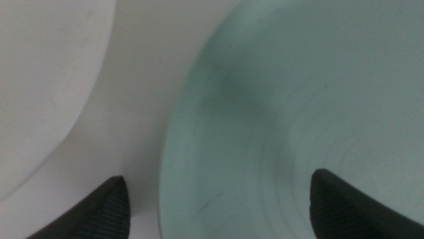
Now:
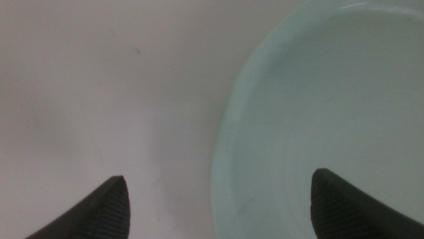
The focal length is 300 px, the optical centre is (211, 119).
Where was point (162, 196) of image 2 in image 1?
out of view
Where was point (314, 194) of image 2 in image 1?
on the gripper
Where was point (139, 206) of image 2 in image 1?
out of view
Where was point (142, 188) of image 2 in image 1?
out of view
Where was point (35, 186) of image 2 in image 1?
out of view
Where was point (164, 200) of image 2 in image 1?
out of view
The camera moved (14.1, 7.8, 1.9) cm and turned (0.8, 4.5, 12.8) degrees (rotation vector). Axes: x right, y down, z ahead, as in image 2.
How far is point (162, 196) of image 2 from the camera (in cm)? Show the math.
Match in image 1: out of view, so can't triangulate
Estimated depth ≈ 14.9 cm
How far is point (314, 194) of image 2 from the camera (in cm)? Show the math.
Match in image 1: it moves with the camera, so can't triangulate
Estimated depth ≈ 11.6 cm
